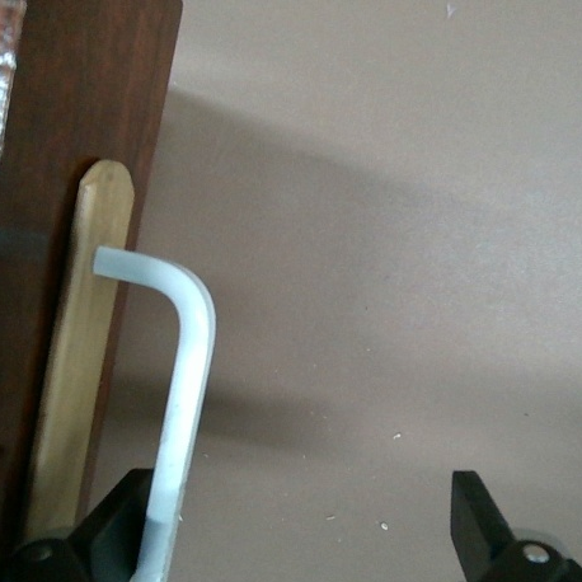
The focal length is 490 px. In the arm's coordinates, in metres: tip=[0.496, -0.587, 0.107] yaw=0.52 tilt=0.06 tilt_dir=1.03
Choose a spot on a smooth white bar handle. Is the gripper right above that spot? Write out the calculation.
Smooth white bar handle: at (134, 267)
Going straight down, the gripper lands at: (308, 407)
Error right in the picture ≈ -0.039 m
Error up in the picture ≈ 0.077 m
Picture right, in the arm's axes = (cos(yaw), sin(yaw)) = (cos(0.52), sin(0.52)) = (0.868, 0.497)
Picture up, in the arm's axes = (-sin(yaw), cos(yaw)) = (-0.497, 0.868)
Move = error right * picture right + error up * picture up = -0.039 * (0.868, 0.497) + 0.077 * (-0.497, 0.868) = (-0.072, 0.047) m
Target = tip + move = (0.496, -0.587) + (-0.072, 0.047) = (0.424, -0.540) m
Distance to move = sqrt((-0.072)^2 + 0.047^2) = 0.086 m
Lined up (within 0.02 m)? 0.086 >= 0.02, so no
